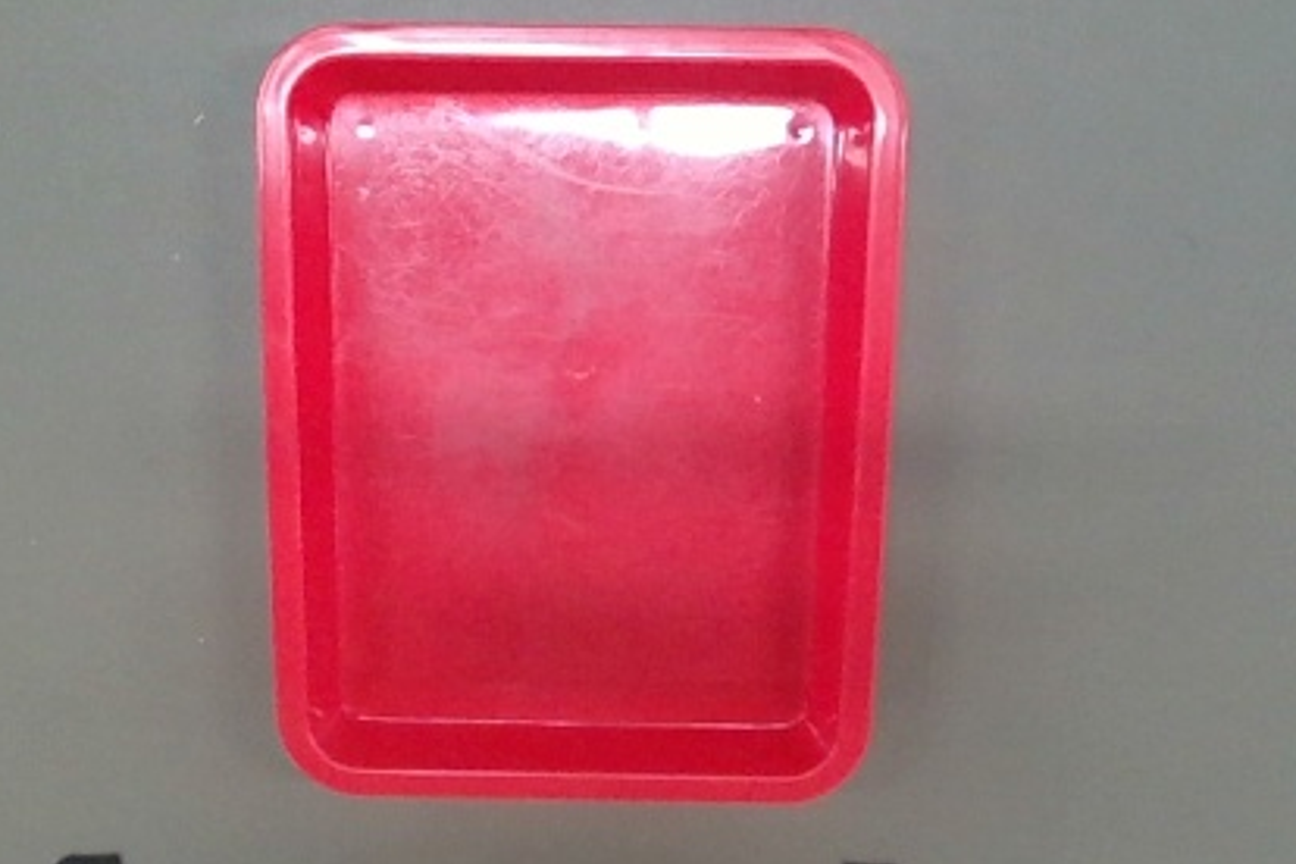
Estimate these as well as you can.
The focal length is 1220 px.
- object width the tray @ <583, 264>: 26.0 centimeters
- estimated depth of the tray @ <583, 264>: 52.6 centimeters
